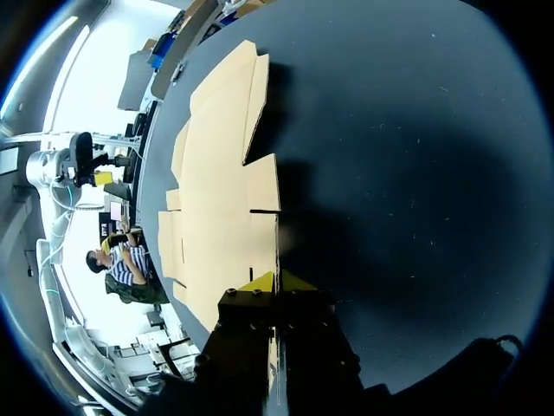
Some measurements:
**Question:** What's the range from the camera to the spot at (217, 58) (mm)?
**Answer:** It's roughly 254 millimetres from the lens.

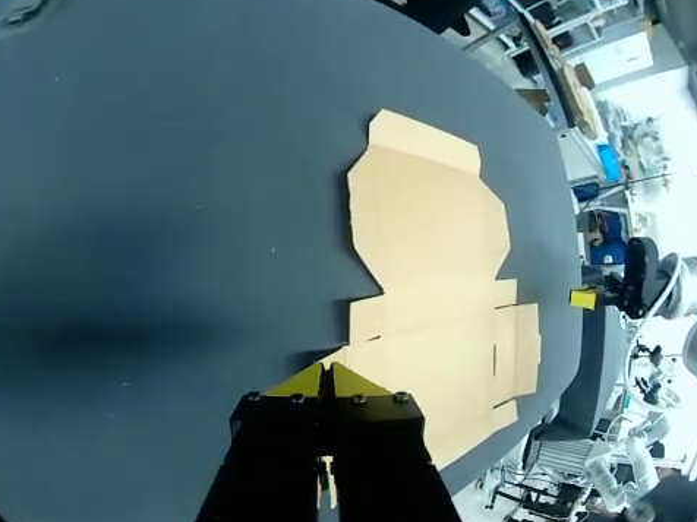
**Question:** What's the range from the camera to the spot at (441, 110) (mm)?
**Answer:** It's roughly 359 millimetres from the lens.

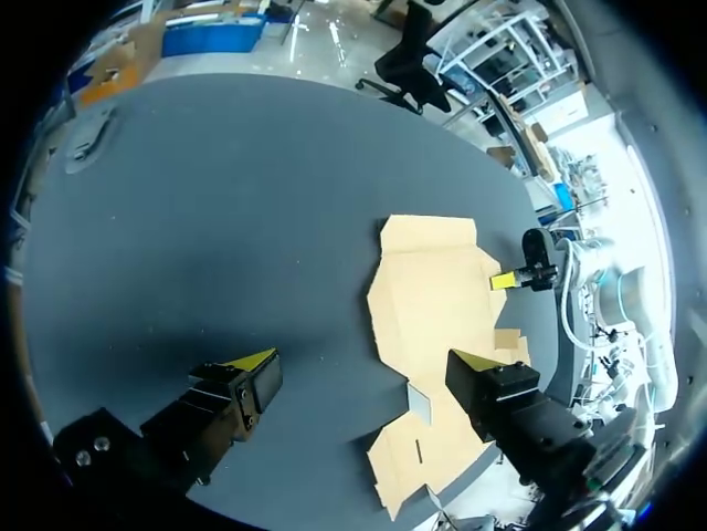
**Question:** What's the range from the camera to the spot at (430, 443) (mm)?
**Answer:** It's roughly 233 millimetres from the lens.

